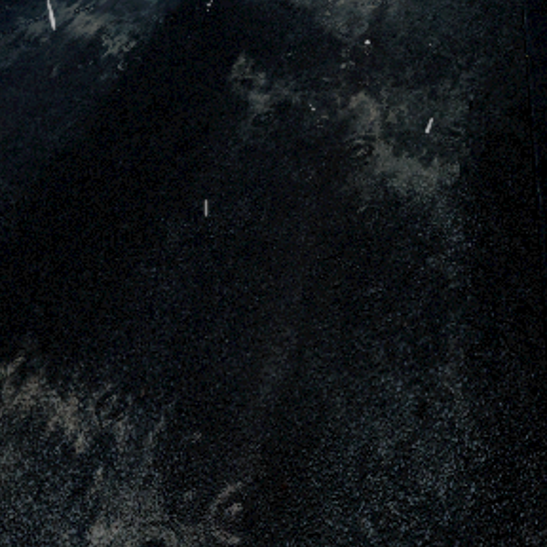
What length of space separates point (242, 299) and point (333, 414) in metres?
0.98

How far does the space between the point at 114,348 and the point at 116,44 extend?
4226mm

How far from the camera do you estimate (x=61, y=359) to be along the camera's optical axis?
407 centimetres

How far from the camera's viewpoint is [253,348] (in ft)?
12.1

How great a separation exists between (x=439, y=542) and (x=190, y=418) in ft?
4.59

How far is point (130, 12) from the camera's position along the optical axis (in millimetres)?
7278

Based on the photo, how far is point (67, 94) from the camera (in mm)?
6311

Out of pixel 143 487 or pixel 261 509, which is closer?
pixel 261 509

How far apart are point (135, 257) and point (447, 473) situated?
252 centimetres

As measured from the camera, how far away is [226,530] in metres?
3.13

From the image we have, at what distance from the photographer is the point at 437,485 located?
9.69 feet

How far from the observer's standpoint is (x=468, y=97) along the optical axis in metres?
4.50

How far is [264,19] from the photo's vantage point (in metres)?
6.20

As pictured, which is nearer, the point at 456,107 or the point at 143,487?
the point at 143,487

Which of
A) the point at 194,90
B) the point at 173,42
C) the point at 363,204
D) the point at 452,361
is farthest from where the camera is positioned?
the point at 173,42

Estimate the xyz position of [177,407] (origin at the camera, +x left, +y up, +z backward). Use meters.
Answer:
(0.51, -0.69, -3.61)

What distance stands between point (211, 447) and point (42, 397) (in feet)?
3.88

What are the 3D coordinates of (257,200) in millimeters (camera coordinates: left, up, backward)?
(113, 554, -4455)

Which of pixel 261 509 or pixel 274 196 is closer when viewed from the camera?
pixel 261 509

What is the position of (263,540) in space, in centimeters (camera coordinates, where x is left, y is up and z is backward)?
(3, -116, -306)

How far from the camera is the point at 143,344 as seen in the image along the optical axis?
13.0 feet

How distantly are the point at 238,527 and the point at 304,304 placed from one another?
1.21m

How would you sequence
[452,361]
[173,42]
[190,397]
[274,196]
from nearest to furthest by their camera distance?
[452,361] < [190,397] < [274,196] < [173,42]
